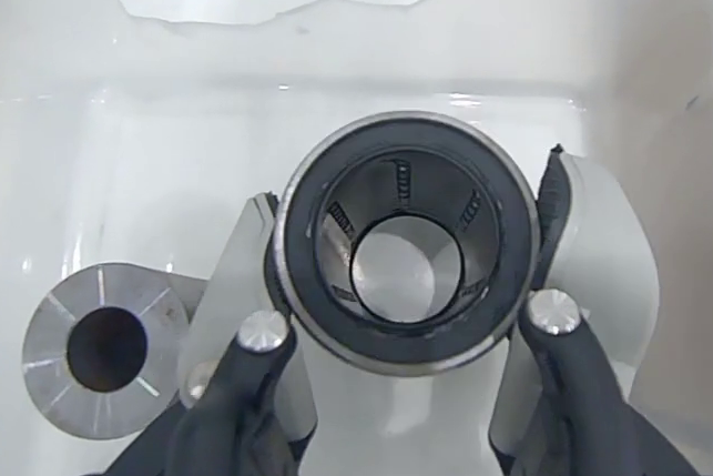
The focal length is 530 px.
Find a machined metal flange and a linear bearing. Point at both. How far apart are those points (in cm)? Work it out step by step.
Machined metal flange: pixel (58, 324), depth ≈ 11.6 cm
Linear bearing: pixel (305, 235), depth ≈ 10.6 cm
Difference in the image plane ≈ 6.1 cm
Depth difference = 11.6 - 10.6 = 1.0 cm
Straight-line distance = sqrt(difference in the image plane^2 + depth difference^2) = sqrt(6.1^2 + 1.0^2) = 6.2 cm
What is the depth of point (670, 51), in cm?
13.4
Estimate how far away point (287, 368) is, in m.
0.085
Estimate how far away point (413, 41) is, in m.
0.158
